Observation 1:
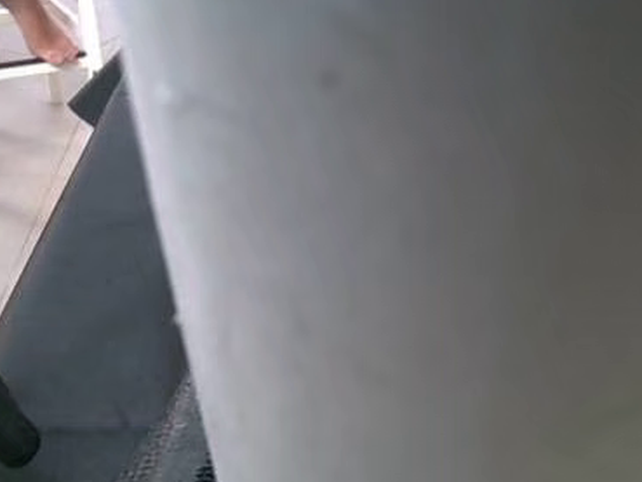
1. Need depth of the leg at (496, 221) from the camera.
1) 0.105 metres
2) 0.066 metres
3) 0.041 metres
3
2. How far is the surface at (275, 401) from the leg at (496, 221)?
0.022 metres
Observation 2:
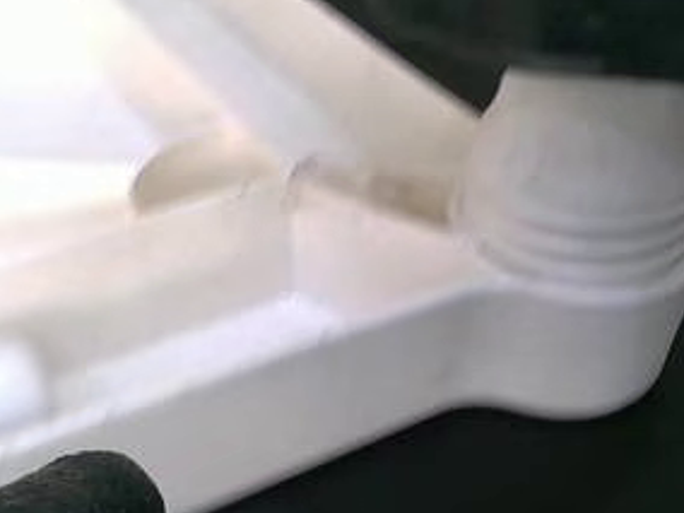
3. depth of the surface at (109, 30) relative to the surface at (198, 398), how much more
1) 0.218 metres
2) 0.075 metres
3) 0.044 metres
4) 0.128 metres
4
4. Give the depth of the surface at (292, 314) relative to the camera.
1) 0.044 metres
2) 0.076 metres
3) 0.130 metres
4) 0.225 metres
4
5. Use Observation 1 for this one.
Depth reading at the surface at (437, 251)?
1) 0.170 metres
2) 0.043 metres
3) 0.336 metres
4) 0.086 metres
2
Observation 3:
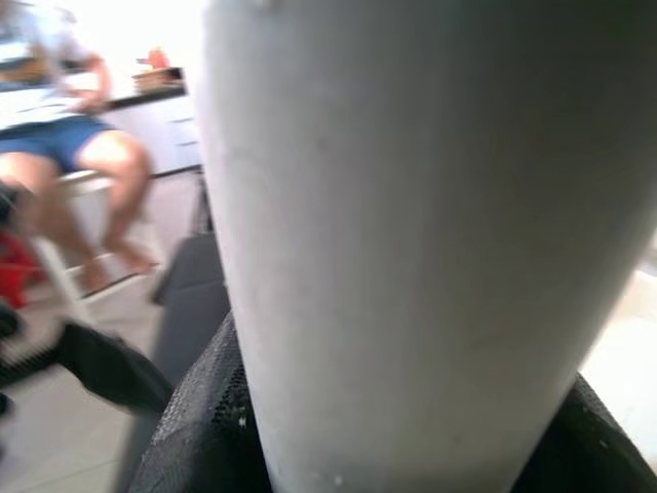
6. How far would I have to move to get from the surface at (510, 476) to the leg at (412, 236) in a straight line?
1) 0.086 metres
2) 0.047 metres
2
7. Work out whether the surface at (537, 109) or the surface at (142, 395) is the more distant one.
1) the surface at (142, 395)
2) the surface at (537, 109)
1
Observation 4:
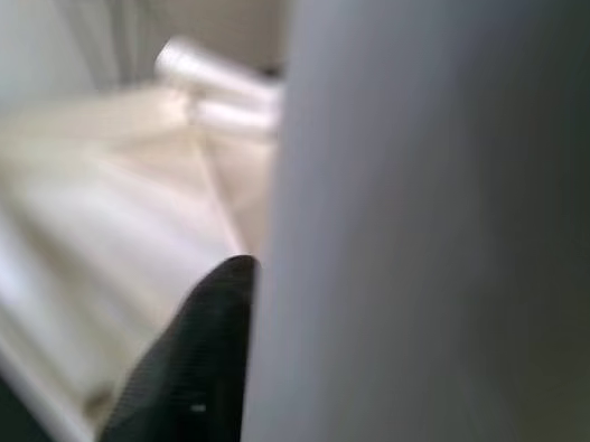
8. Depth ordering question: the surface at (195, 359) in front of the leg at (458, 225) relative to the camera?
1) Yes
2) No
2
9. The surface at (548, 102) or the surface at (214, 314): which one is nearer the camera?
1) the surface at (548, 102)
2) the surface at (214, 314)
1
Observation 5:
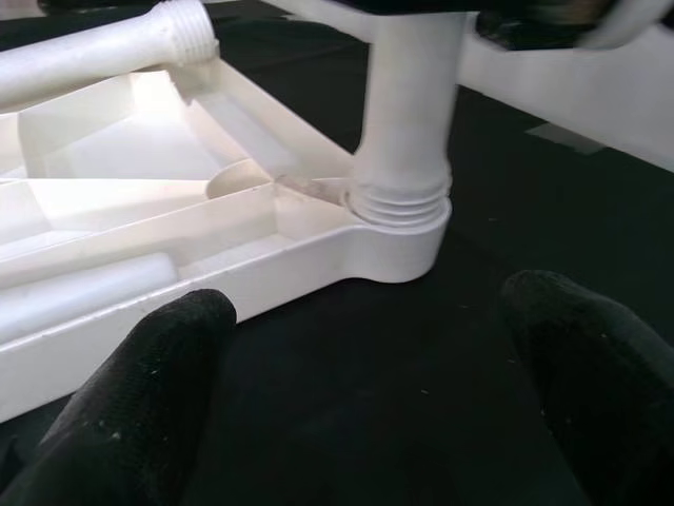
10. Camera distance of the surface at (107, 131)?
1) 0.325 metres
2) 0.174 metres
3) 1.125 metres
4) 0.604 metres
1
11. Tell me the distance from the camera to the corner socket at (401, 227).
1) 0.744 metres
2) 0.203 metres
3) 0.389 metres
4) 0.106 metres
2
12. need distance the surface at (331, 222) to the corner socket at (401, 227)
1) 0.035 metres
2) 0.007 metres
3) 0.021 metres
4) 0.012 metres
1
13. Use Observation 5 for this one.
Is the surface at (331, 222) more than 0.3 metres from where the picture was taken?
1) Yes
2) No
2
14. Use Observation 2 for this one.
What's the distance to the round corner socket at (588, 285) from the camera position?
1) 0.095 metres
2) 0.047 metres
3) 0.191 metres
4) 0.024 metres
3
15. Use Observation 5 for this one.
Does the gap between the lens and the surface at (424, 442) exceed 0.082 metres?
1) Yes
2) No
1
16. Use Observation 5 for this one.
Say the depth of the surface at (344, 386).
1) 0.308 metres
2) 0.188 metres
2
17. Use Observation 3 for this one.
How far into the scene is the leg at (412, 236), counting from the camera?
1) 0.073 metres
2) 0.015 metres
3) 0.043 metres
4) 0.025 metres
3
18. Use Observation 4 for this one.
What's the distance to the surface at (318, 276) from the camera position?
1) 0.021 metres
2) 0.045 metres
2
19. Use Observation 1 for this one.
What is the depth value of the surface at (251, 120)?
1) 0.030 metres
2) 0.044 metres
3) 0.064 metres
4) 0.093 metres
2
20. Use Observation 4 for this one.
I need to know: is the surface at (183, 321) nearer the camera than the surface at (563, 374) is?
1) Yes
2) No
2
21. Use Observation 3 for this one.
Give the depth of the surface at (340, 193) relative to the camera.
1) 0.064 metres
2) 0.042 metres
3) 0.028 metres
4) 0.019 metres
2
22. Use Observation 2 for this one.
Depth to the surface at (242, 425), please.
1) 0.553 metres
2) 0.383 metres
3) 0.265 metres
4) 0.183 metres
4
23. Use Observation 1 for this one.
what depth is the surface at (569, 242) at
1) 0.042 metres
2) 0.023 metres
1
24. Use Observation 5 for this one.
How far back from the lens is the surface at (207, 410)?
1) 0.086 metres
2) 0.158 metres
1
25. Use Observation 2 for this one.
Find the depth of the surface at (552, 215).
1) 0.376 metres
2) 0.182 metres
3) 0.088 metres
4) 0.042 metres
2
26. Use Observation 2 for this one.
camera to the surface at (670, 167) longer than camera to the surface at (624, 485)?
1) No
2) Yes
1
